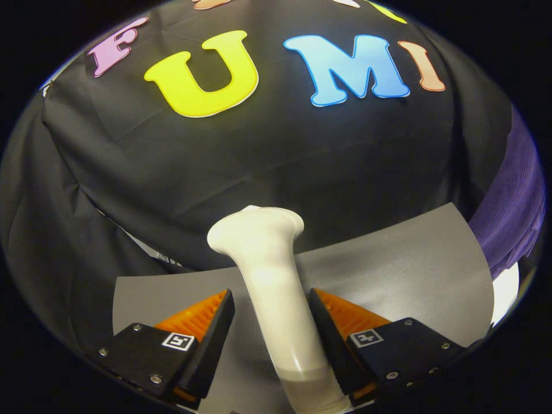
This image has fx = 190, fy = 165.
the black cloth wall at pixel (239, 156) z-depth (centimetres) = 59.2
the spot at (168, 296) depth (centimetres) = 19.4
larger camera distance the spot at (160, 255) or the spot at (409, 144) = spot at (160, 255)
